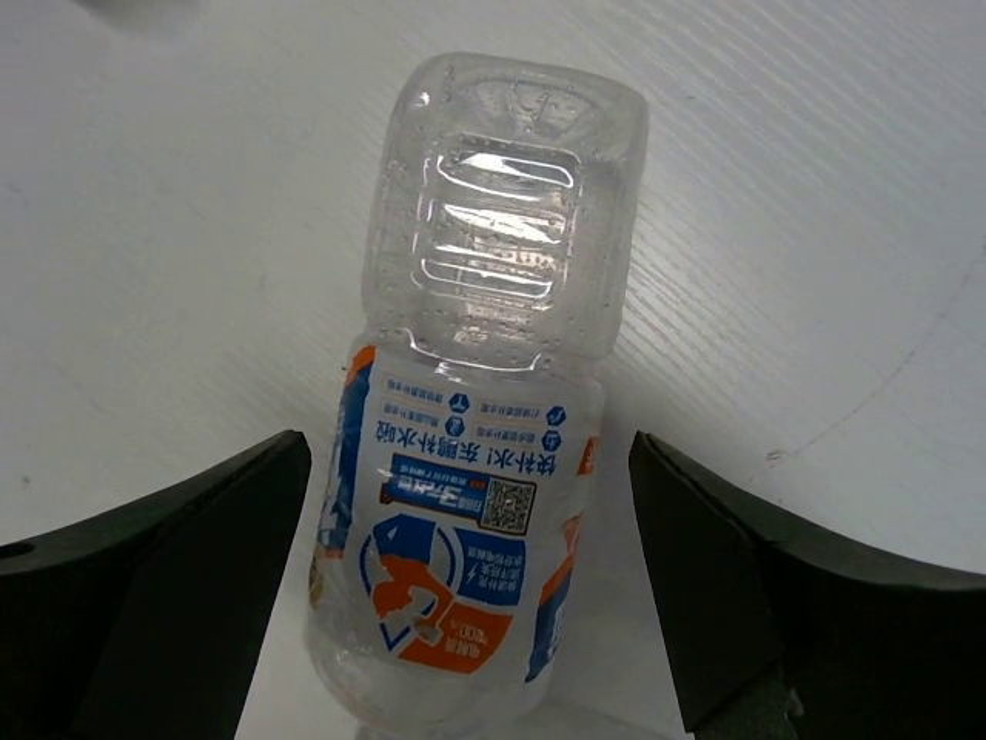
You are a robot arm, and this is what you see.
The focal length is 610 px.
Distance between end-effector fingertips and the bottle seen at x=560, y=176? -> It's 3.6 inches.
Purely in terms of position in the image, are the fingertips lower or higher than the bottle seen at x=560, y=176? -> In the image, the fingertips appear lower than the bottle seen at x=560, y=176.
